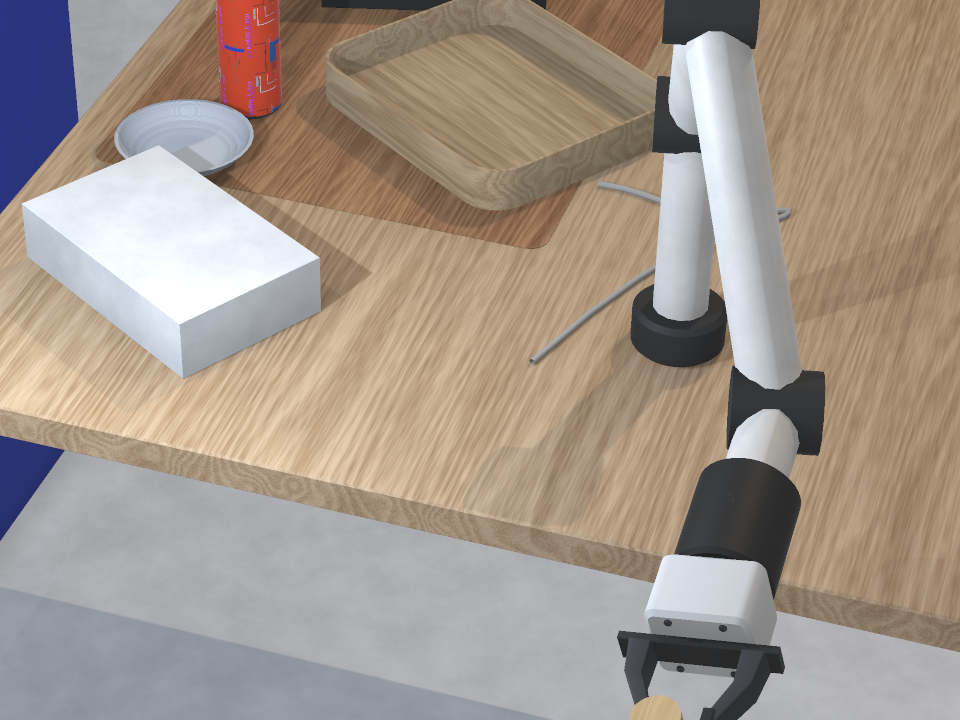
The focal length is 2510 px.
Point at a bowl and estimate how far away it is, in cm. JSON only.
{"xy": [188, 133], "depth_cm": 211.3}
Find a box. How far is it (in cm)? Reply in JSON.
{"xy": [172, 259], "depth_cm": 188.6}
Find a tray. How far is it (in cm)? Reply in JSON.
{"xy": [494, 99], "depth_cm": 216.9}
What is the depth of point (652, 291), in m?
1.895
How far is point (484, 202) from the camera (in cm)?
203.5
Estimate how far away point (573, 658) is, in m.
2.723
